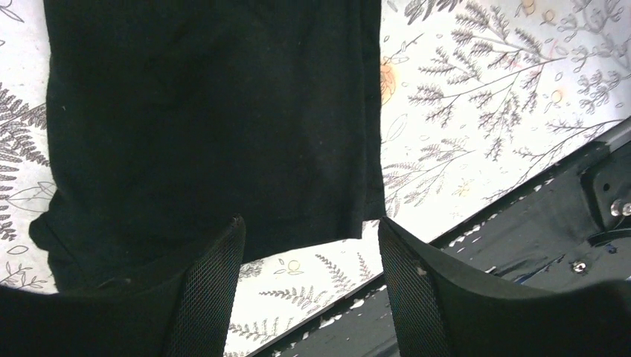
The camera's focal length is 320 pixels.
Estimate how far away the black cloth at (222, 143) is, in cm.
17.7
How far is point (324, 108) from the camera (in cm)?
18.6
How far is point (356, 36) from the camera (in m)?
0.182
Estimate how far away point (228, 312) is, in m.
0.124
